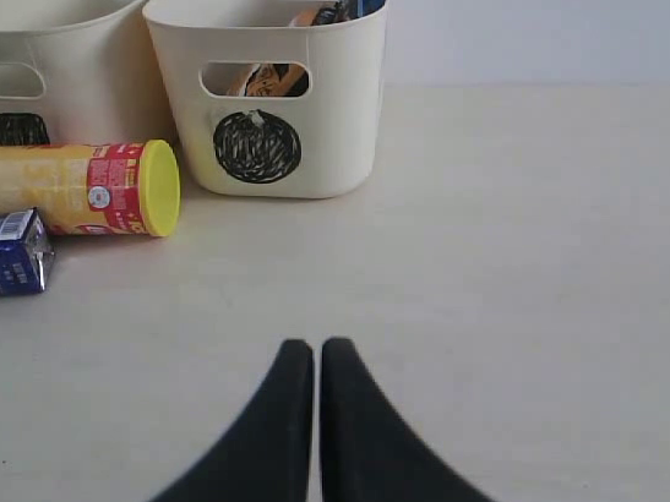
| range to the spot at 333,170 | 46.5 cm |
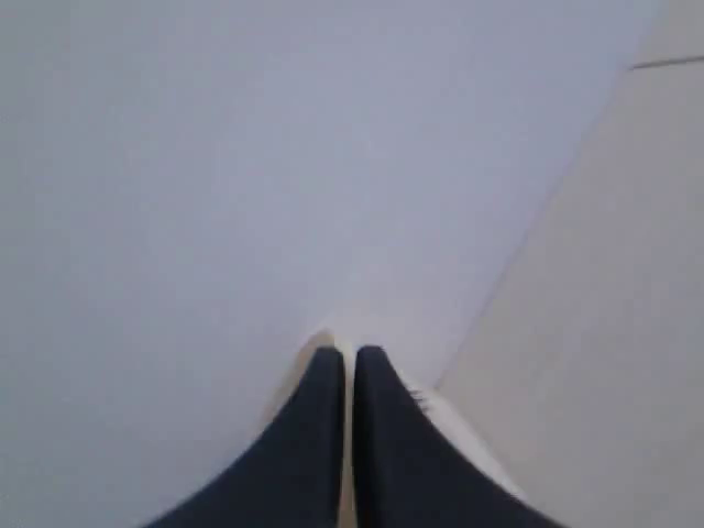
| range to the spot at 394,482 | 6.8 cm |
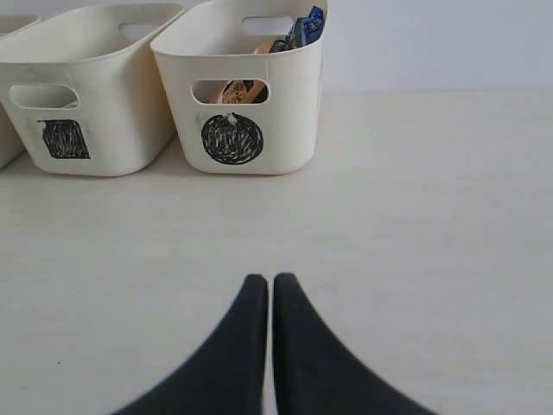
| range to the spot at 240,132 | 45.1 cm |
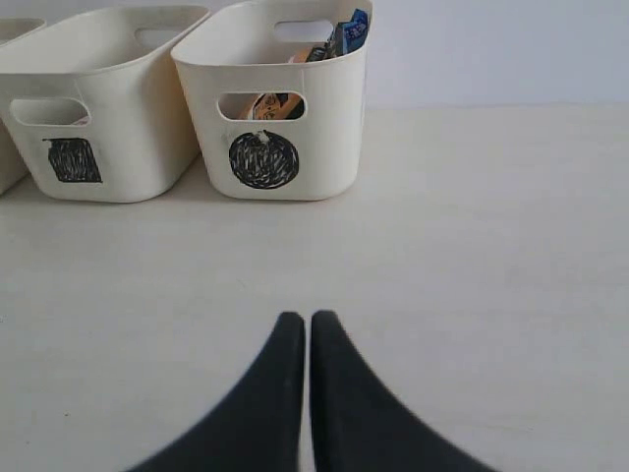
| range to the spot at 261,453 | 6.2 cm |
